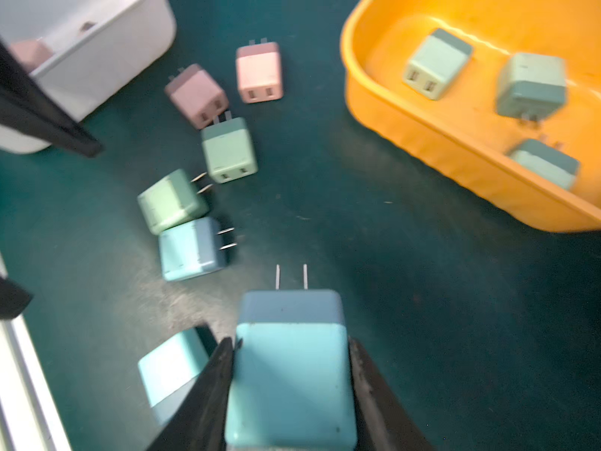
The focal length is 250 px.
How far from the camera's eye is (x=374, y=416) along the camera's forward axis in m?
0.07

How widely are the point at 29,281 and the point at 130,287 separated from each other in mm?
105

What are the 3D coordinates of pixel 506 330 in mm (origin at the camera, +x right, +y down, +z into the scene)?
(157, 75, 211)

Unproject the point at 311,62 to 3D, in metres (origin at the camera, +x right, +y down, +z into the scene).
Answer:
(0.011, -0.165, 0.270)

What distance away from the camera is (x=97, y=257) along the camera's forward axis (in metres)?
0.23

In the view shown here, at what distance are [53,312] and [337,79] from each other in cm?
34.7

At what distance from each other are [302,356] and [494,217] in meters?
0.22

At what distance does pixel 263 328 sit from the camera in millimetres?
90

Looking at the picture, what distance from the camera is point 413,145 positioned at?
21.7 centimetres

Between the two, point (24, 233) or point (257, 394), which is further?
point (24, 233)

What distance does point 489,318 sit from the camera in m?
0.21

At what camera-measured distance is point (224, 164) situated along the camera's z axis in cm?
21.9

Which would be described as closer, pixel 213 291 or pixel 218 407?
pixel 218 407

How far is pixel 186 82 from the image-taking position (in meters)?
0.24

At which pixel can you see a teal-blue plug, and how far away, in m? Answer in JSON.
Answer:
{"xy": [292, 389], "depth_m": 0.082}

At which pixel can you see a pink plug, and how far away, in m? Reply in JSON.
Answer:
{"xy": [30, 50], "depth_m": 0.249}

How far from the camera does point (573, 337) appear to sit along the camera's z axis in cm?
21.0

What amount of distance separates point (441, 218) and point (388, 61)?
16.0 cm

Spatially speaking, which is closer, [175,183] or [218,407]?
[218,407]
